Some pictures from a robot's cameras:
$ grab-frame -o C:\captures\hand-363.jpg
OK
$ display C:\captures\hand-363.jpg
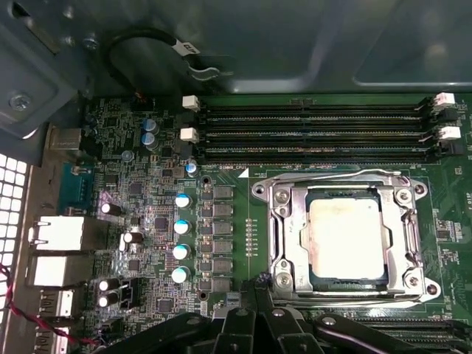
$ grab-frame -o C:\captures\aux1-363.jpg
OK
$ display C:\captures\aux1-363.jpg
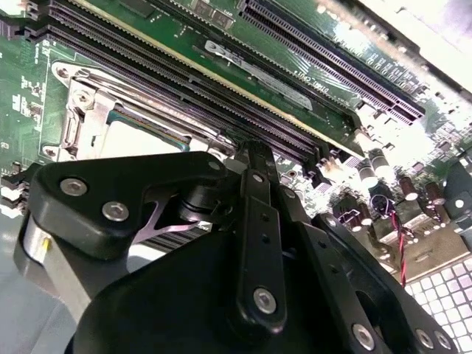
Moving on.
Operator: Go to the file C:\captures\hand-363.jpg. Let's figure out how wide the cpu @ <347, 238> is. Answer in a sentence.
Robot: My estimate is 4.0 cm.
